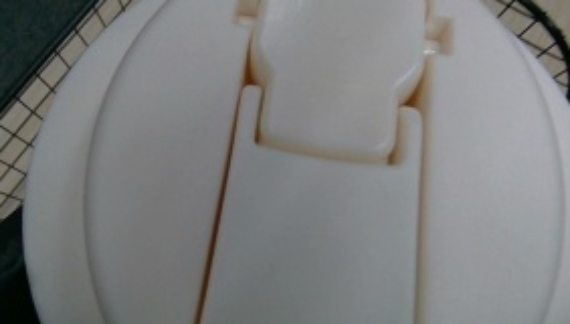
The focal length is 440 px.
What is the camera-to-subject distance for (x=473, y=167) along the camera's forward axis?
2.39 inches

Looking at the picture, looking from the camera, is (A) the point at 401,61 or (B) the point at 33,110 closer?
(A) the point at 401,61

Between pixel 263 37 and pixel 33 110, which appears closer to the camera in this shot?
pixel 263 37

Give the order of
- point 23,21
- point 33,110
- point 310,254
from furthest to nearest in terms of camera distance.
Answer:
point 23,21, point 33,110, point 310,254

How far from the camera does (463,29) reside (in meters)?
0.070

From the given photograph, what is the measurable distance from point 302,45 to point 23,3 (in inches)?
51.12

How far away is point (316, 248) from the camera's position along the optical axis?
0.055 metres

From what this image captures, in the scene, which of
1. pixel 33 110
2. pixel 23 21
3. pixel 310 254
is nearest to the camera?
pixel 310 254

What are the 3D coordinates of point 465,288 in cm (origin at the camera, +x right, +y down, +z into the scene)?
(2.2, 1.6, 5.5)

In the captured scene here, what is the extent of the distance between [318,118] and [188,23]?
0.026m

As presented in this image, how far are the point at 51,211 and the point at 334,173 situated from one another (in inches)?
1.65

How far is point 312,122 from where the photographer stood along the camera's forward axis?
6.1 cm

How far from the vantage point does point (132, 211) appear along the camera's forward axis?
57 millimetres

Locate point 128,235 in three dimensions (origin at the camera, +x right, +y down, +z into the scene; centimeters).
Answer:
(-2.1, 1.0, 5.6)

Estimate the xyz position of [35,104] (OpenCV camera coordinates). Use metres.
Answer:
(-0.200, -0.046, 0.338)

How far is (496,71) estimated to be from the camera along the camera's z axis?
0.220 ft

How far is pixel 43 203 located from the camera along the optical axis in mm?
63

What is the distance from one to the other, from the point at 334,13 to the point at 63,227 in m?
0.051

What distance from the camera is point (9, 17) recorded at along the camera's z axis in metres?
1.083

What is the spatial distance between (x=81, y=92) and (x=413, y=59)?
0.053 meters

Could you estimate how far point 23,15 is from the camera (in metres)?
1.086

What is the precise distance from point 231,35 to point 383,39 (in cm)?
2.3

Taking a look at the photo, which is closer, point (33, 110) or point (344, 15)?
point (344, 15)
